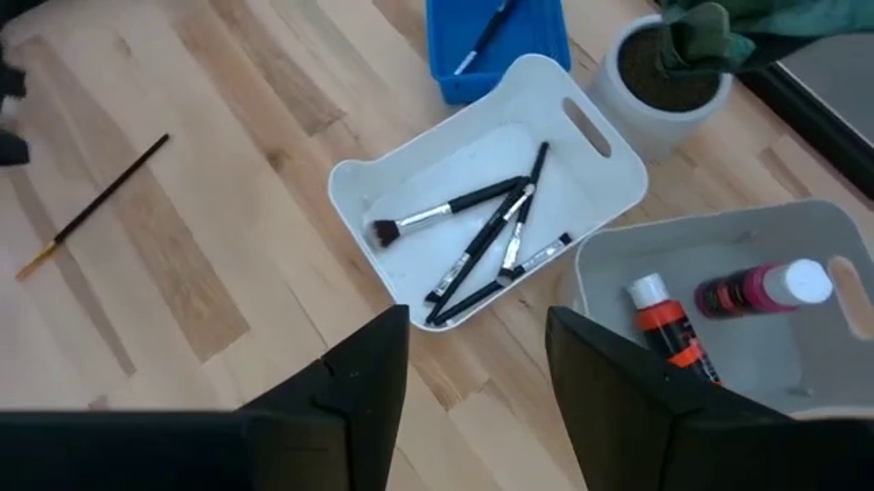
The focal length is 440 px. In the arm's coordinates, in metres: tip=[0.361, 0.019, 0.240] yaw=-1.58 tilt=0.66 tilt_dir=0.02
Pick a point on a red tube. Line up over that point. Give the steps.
Red tube: pixel (669, 334)
Going straight down, the gripper lands at: (457, 364)
Gap right in the picture: about 0.155 m
Gap up in the picture: about 0.020 m
Picture right, in the arm's axes = (cos(yaw), sin(yaw)) = (cos(-1.58), sin(-1.58)) = (-0.009, -1.000)
Picture up, in the arm's axes = (-sin(yaw), cos(yaw)) = (1.000, -0.009)
Move = gap right * picture right + gap up * picture up = 0.155 * (-0.009, -1.000) + 0.020 * (1.000, -0.009) = (0.019, -0.155) m
New position = tip + move = (0.361, 0.019) + (0.019, -0.155) = (0.380, -0.136) m
Length of the move = sqrt(0.019^2 + (-0.155)^2) = 0.156 m
Already lined up (within 0.02 m)? 0.156 >= 0.02, so no
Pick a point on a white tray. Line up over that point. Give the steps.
White tray: pixel (622, 169)
Going straight down, the gripper lands at: (457, 364)
Gap right in the picture: about 0.121 m
Gap up in the picture: about 0.137 m
Picture right, in the arm's axes = (cos(yaw), sin(yaw)) = (cos(-1.58), sin(-1.58)) = (-0.009, -1.000)
Picture up, in the arm's axes = (-sin(yaw), cos(yaw)) = (1.000, -0.009)
Move = gap right * picture right + gap up * picture up = 0.121 * (-0.009, -1.000) + 0.137 * (1.000, -0.009) = (0.136, -0.122) m
New position = tip + move = (0.361, 0.019) + (0.136, -0.122) = (0.497, -0.103) m
Length of the move = sqrt(0.136^2 + (-0.122)^2) = 0.183 m
Already lined up (within 0.02 m)? 0.183 >= 0.02, so no
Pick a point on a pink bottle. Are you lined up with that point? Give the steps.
Pink bottle: pixel (751, 289)
Going straight down, the gripper lands at: (457, 364)
Gap right in the picture: about 0.194 m
Gap up in the picture: about 0.046 m
Picture right, in the arm's axes = (cos(yaw), sin(yaw)) = (cos(-1.58), sin(-1.58)) = (-0.009, -1.000)
Picture up, in the arm's axes = (-sin(yaw), cos(yaw)) = (1.000, -0.009)
Move = gap right * picture right + gap up * picture up = 0.194 * (-0.009, -1.000) + 0.046 * (1.000, -0.009) = (0.044, -0.194) m
New position = tip + move = (0.361, 0.019) + (0.044, -0.194) = (0.405, -0.175) m
Length of the move = sqrt(0.044^2 + (-0.194)^2) = 0.199 m
Lined up (within 0.02 m)? 0.199 >= 0.02, so no
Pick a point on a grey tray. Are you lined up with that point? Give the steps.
Grey tray: pixel (820, 225)
Going straight down, the gripper lands at: (457, 364)
Gap right in the picture: about 0.258 m
Gap up in the picture: about 0.094 m
Picture right, in the arm's axes = (cos(yaw), sin(yaw)) = (cos(-1.58), sin(-1.58)) = (-0.009, -1.000)
Picture up, in the arm's axes = (-sin(yaw), cos(yaw)) = (1.000, -0.009)
Move = gap right * picture right + gap up * picture up = 0.258 * (-0.009, -1.000) + 0.094 * (1.000, -0.009) = (0.092, -0.259) m
New position = tip + move = (0.361, 0.019) + (0.092, -0.259) = (0.453, -0.240) m
Length of the move = sqrt(0.092^2 + (-0.259)^2) = 0.275 m
Lined up (within 0.02 m)? 0.275 >= 0.02, so no
